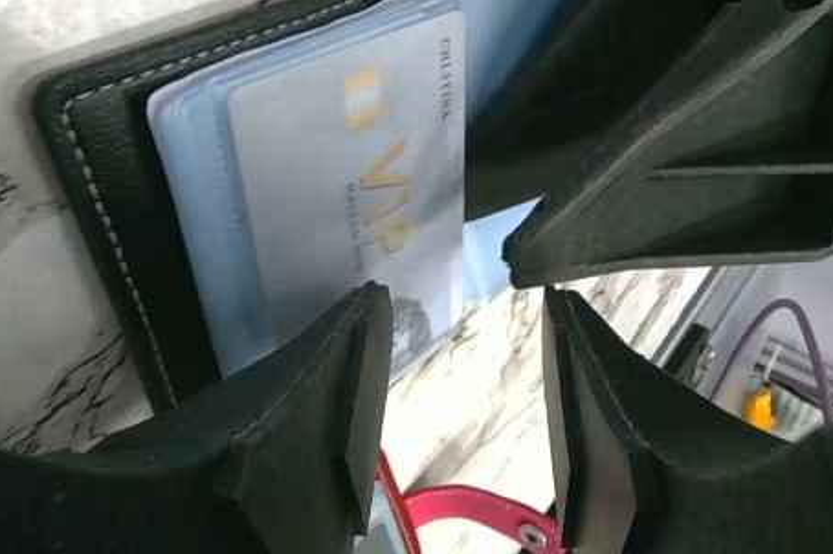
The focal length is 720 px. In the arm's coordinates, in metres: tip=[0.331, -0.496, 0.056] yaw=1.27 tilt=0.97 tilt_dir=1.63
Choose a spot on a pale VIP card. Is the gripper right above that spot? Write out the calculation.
Pale VIP card: at (351, 134)
Where the gripper would land: (387, 265)
Gap right in the picture ≈ -0.007 m
Gap up in the picture ≈ 0.037 m
Picture right, in the arm's axes = (cos(yaw), sin(yaw)) = (cos(1.27), sin(1.27)) = (0.296, 0.955)
Picture up, in the arm's axes = (-sin(yaw), cos(yaw)) = (-0.955, 0.296)
Move = gap right × picture right + gap up × picture up = -0.007 × (0.296, 0.955) + 0.037 × (-0.955, 0.296) = (-0.037, 0.004) m
New position = tip + move = (0.331, -0.496) + (-0.037, 0.004) = (0.294, -0.492) m
Distance to move = √((-0.037)² + 0.004²) = 0.037 m
Lined up (within 0.02 m)? 0.037 ≥ 0.02, so no
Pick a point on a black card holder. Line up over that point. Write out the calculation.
Black card holder: at (90, 110)
Where the gripper would land: (387, 265)
Gap right in the picture ≈ -0.049 m
Gap up in the picture ≈ 0.055 m
Picture right, in the arm's axes = (cos(yaw), sin(yaw)) = (cos(1.27), sin(1.27)) = (0.296, 0.955)
Picture up, in the arm's axes = (-sin(yaw), cos(yaw)) = (-0.955, 0.296)
Move = gap right × picture right + gap up × picture up = -0.049 × (0.296, 0.955) + 0.055 × (-0.955, 0.296) = (-0.067, -0.031) m
New position = tip + move = (0.331, -0.496) + (-0.067, -0.031) = (0.264, -0.527) m
Distance to move = √((-0.067)² + (-0.031)²) = 0.074 m
Lined up already (within 0.02 m)? 0.074 ≥ 0.02, so no
